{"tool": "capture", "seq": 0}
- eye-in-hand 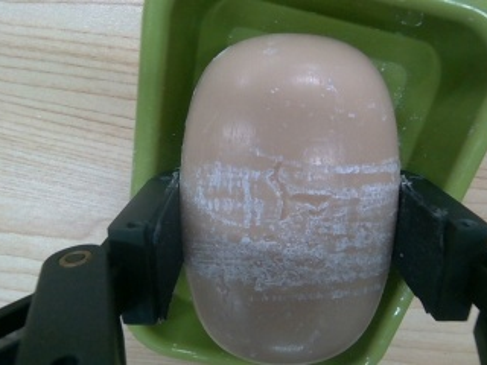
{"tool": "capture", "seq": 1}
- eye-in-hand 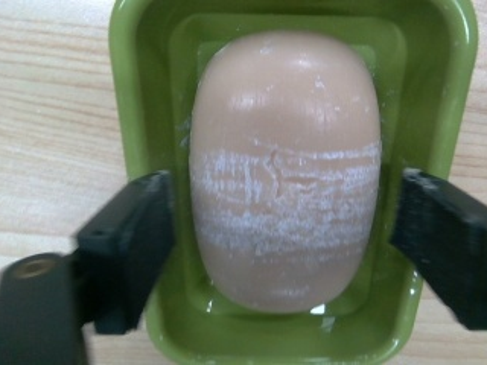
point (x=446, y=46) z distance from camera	86 millimeters
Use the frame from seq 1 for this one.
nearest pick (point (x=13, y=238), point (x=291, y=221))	point (x=291, y=221)
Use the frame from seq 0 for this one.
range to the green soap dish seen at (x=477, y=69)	86 millimeters
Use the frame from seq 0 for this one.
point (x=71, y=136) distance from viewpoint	127 millimeters
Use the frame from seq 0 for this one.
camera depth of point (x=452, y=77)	98 millimeters
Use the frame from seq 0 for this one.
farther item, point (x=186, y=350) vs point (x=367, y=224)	point (x=186, y=350)
